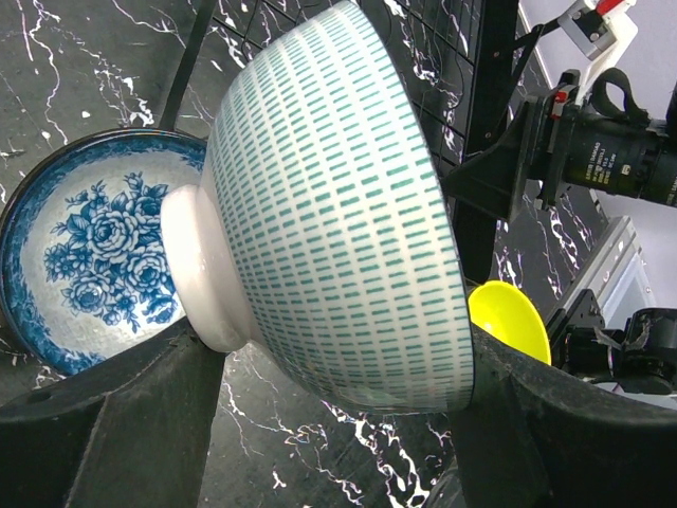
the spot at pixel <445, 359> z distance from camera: 9 centimetres.
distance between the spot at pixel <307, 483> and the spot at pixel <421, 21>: 46 centimetres.
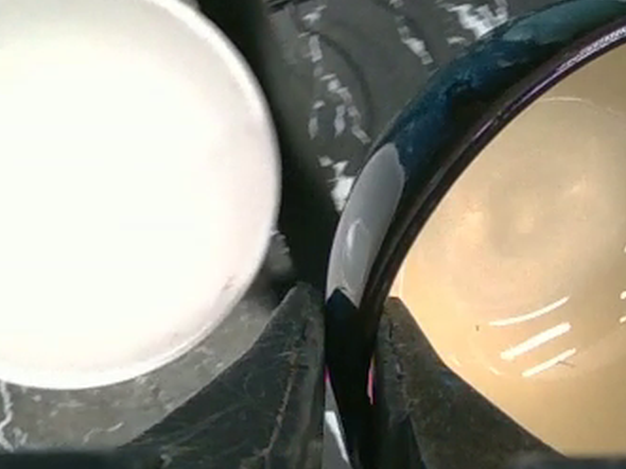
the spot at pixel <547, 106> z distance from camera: 15 centimetres.
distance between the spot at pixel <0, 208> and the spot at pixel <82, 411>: 9 centimetres.
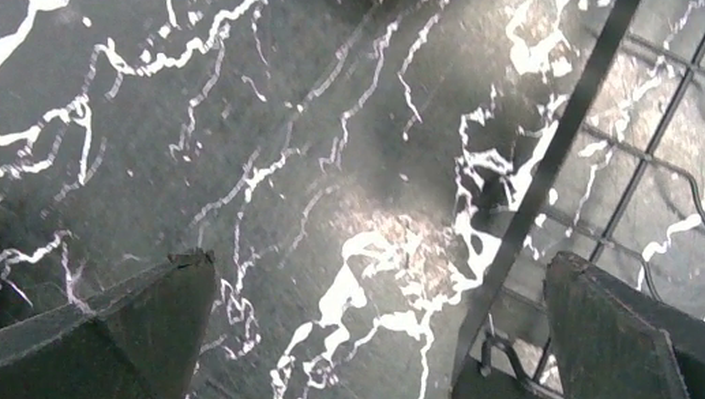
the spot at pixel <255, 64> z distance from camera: 26 centimetres.
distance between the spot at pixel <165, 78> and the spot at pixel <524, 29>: 16 centimetres.
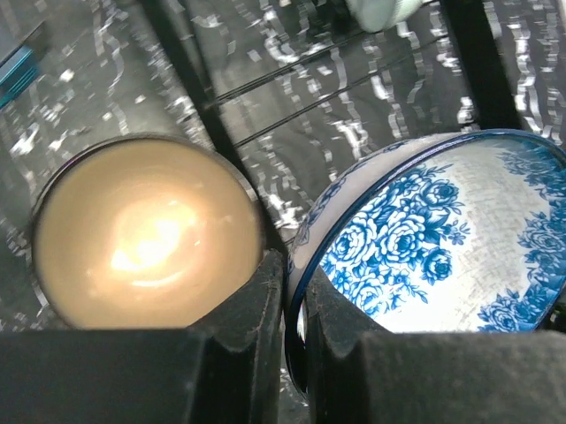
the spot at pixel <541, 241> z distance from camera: 15 centimetres.
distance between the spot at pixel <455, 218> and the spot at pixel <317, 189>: 20 centimetres.
